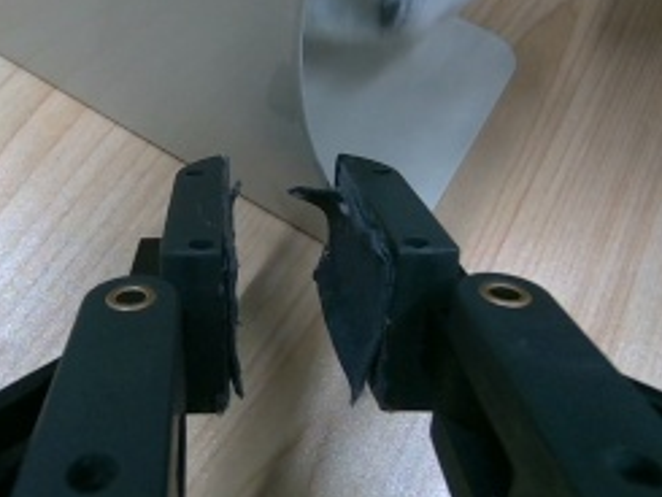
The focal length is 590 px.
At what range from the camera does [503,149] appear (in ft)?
0.48

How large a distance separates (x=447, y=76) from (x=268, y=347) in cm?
8.6

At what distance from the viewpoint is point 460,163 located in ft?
0.46

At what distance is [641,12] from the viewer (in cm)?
18.1

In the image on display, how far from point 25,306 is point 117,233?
0.90 inches

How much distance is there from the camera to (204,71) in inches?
3.51

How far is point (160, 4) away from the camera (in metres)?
0.08

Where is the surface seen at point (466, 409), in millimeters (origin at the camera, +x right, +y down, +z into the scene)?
(15, 19, 73)

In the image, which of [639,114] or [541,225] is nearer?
[541,225]

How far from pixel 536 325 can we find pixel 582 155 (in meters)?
0.10

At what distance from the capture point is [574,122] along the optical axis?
0.15 meters

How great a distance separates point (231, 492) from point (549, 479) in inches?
2.47

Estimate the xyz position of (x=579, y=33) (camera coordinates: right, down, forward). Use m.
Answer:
(0.068, -0.060, 0.171)

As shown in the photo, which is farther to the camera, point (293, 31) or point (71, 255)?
point (71, 255)

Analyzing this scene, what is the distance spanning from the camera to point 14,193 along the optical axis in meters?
0.12

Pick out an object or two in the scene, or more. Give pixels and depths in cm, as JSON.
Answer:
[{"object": "rack", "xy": [117, 20], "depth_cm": 9.0}]

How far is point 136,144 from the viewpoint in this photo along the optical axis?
12.6cm

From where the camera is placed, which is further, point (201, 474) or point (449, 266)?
point (201, 474)
